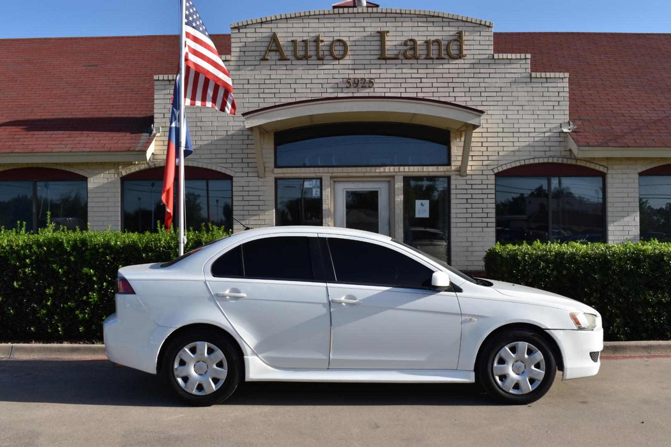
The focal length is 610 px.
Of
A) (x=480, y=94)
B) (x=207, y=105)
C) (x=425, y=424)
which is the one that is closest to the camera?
(x=425, y=424)

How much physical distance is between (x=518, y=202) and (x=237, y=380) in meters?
7.25

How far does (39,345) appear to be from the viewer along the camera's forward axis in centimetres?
756

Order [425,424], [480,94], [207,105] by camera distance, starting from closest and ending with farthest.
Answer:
[425,424] < [207,105] < [480,94]

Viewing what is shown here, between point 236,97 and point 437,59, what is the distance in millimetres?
3731

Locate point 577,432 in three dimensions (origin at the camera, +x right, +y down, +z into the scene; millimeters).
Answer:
(1924, 1664, 4859)

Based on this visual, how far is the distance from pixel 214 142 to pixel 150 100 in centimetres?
203

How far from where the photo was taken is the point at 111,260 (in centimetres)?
779

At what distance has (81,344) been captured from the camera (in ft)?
25.1

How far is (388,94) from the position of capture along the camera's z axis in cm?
1114

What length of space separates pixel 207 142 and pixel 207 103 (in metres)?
2.53

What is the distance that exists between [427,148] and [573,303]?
580cm

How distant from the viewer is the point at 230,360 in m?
5.45

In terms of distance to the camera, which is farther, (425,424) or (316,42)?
(316,42)

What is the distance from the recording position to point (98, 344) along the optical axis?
7742 mm

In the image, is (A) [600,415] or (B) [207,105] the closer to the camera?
(A) [600,415]

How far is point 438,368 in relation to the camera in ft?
18.2

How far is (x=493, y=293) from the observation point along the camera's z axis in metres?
5.66

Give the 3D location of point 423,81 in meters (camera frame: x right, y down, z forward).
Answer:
(1.60, -2.59, 11.18)

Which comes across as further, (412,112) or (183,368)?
(412,112)

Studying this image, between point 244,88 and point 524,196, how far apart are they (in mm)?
5473

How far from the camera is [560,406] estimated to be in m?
5.54

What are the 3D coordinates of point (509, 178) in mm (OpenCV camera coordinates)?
(3166, -826, 11141)
